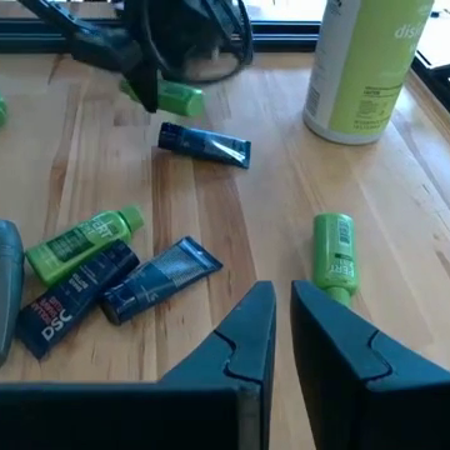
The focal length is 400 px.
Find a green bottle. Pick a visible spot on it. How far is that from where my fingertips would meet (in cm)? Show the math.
Where the fingertips would meet: pixel (288, 292), depth ≈ 10.9 cm
Green bottle: pixel (56, 256), depth ≈ 32.3 cm
Ahead = object depth − fingertip depth = 32.3 − 10.9 = 21.4 cm
Right of the fingertips ≈ -16.5 cm
Down from the fingertips ≈ 0.8 cm
Straight-line distance = √(ahead² + right² + down²) = √(21.4² + (-16.5)² + 0.8²) = 27.0 cm
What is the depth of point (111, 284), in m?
0.319
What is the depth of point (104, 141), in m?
0.455
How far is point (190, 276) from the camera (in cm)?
33.6
